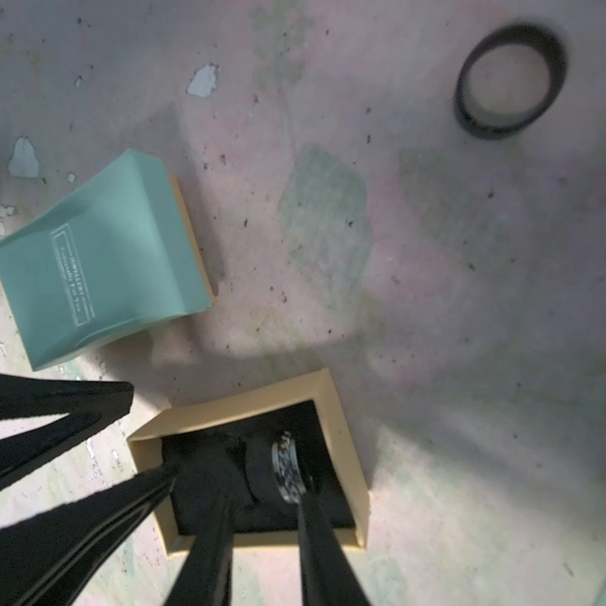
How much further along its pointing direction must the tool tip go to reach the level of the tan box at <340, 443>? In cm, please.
1.8 cm ahead.

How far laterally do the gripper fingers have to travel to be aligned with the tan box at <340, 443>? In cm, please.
2.6 cm right, approximately.

